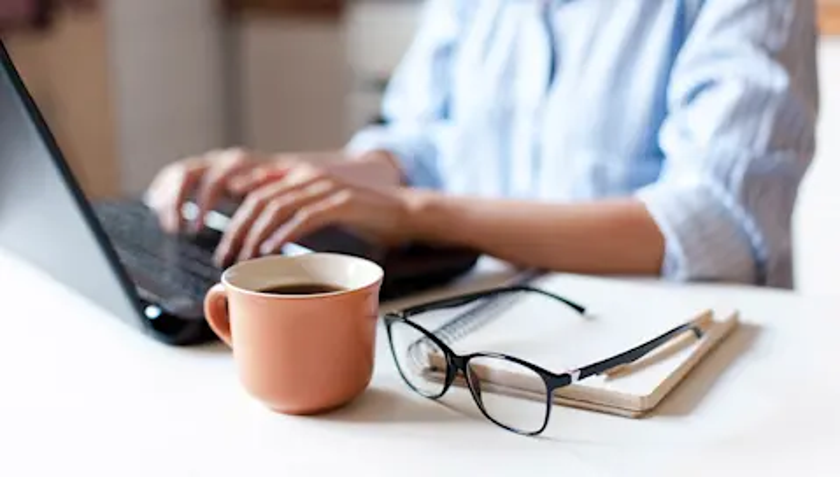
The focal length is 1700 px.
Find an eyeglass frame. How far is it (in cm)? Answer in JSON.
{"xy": [544, 374], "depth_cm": 92.5}
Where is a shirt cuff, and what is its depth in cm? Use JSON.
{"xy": [700, 234], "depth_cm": 120.0}
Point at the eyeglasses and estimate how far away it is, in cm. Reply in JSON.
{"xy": [493, 367], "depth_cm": 95.8}
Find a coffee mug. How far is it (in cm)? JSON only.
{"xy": [300, 328], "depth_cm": 90.6}
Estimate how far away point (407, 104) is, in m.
1.543
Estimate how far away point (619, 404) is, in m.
0.934
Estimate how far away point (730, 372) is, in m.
1.000
